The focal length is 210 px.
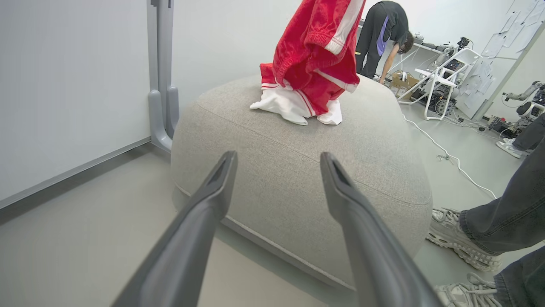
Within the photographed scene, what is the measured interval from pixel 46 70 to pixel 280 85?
460 millimetres

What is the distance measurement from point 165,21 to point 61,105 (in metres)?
0.332

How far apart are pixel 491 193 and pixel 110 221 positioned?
1.900 metres

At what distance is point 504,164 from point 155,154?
8.653ft

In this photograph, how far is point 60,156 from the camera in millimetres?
464

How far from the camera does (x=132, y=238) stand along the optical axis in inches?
18.94

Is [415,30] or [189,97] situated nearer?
[189,97]

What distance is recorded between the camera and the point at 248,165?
1.287 ft

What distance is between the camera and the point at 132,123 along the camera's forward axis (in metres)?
0.607

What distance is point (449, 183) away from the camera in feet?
3.979

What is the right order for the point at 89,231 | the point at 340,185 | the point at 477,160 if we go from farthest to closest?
the point at 477,160 > the point at 89,231 > the point at 340,185

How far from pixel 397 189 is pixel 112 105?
0.680 m

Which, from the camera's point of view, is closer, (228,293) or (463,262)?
(228,293)

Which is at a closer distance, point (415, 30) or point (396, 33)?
point (396, 33)

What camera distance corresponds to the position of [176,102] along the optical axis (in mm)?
712

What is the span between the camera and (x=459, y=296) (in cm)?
48.0

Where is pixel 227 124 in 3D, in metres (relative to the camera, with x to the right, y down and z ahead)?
(-0.090, -0.042, 0.408)

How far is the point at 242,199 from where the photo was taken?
424mm

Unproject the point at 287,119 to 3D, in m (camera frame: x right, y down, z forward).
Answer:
(0.027, -0.052, 0.411)

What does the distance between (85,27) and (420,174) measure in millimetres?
731

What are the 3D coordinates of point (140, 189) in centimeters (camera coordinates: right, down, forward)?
(-38.7, 12.5, 59.8)

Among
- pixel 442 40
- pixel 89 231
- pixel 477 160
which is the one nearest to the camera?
pixel 89 231

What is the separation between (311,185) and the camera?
364 millimetres
